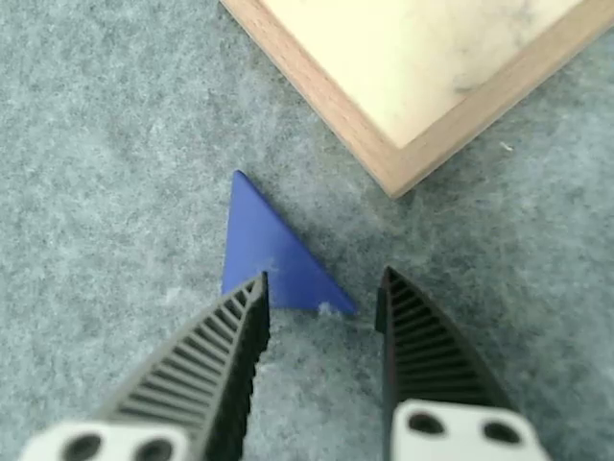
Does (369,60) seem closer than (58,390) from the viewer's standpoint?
Yes

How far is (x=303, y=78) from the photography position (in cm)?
13.9

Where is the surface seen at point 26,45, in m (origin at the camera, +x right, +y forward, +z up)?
(-0.118, 0.190, 0.079)

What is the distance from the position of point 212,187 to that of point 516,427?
0.120 metres

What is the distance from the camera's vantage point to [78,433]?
0.072 meters

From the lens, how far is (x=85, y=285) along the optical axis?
0.560 ft

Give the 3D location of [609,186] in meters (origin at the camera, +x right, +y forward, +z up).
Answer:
(0.092, 0.128, 0.011)

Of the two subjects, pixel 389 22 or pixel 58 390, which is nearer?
pixel 389 22

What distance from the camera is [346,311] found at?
0.134m

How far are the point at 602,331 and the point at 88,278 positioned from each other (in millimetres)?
175

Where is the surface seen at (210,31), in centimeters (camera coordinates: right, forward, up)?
(-3.3, 16.8, 7.4)

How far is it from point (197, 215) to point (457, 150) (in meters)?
0.091

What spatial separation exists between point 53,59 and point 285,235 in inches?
5.22

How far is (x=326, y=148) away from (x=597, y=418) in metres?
0.114

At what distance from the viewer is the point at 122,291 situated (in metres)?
0.166

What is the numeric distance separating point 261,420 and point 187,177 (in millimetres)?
89

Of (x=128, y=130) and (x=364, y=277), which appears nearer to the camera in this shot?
(x=364, y=277)

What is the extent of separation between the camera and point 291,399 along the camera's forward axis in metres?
0.141

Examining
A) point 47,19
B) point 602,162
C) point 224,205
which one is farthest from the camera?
point 47,19

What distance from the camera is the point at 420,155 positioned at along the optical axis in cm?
12.7

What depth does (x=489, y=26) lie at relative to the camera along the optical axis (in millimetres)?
134

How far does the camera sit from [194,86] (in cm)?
16.7

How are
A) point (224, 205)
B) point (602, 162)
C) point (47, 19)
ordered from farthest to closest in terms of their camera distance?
point (47, 19) > point (224, 205) > point (602, 162)
